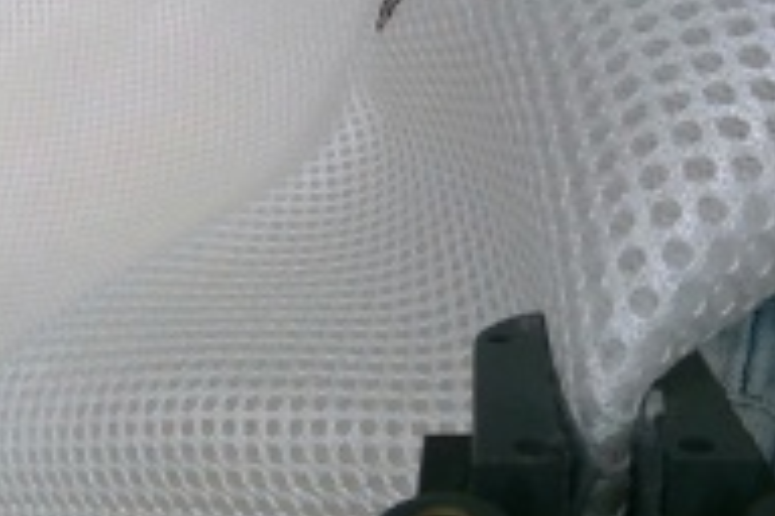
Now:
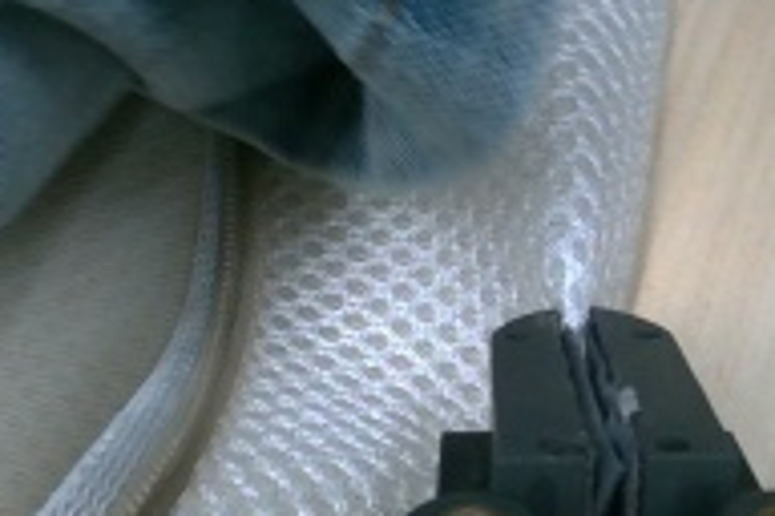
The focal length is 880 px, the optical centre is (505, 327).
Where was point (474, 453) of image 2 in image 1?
on the gripper
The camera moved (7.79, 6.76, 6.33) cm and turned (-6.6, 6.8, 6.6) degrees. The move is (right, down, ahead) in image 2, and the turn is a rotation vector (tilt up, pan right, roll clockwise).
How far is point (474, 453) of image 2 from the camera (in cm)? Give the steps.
Match in image 1: it moves with the camera, so can't triangulate
Depth ≈ 8.3 cm
